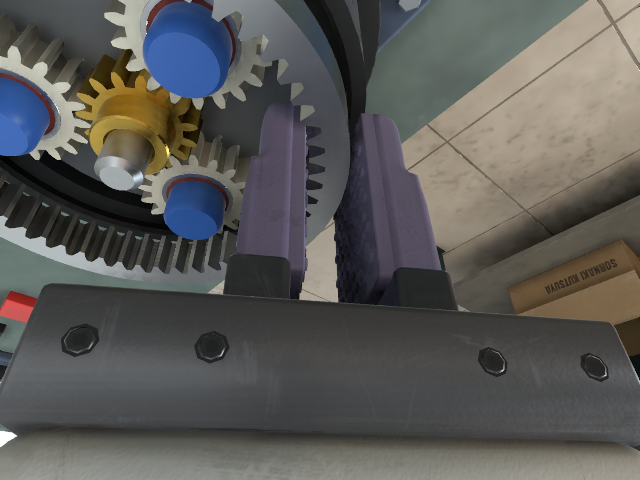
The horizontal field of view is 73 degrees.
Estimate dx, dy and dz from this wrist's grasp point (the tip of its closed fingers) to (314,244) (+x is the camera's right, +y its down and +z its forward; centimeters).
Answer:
(-2.1, 4.0, 150.0)

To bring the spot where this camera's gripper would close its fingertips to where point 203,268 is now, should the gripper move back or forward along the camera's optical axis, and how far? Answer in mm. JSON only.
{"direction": "forward", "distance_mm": 29}

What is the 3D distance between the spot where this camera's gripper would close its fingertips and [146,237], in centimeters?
7.6

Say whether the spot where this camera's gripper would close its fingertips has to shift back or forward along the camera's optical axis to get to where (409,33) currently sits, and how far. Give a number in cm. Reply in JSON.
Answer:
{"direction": "forward", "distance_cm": 5.6}

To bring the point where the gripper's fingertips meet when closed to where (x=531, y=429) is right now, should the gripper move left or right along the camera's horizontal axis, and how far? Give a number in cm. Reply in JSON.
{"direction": "right", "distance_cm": 3.0}

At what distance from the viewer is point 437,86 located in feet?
0.673

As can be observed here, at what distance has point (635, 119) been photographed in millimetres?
1185

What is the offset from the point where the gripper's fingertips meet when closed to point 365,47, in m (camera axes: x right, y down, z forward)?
(0.016, -0.047, 0.029)

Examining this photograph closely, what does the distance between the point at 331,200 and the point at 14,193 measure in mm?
101

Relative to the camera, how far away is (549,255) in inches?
53.64

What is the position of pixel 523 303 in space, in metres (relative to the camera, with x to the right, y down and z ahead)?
(0.677, 0.211, 1.442)

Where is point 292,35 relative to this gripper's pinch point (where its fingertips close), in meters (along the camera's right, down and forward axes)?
(-0.006, -0.018, -0.041)

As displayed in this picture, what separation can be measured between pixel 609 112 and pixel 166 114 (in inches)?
53.75

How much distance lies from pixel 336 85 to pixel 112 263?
4.15 inches

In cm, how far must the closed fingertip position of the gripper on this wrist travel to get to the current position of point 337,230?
2.1

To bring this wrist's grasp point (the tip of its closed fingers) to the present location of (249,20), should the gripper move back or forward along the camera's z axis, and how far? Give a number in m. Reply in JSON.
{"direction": "back", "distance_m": 0.043}

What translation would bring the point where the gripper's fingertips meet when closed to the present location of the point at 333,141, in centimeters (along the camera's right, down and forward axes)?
(0.3, -0.1, -1.9)

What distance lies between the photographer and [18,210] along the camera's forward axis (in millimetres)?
141

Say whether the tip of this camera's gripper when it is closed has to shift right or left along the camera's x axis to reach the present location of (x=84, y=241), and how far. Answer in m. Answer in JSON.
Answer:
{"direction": "left", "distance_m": 0.082}

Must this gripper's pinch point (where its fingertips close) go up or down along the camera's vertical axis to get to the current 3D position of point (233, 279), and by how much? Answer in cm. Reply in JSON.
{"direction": "down", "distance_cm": 3.0}
